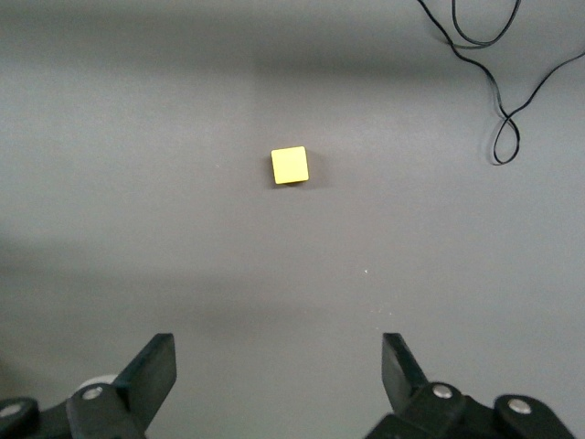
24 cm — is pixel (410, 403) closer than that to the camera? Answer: Yes
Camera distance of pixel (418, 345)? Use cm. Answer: 60.4 cm
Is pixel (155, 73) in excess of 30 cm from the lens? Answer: Yes
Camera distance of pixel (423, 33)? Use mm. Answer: 543 mm
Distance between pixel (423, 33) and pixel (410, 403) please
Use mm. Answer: 583 mm
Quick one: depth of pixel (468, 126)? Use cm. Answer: 55.8 cm
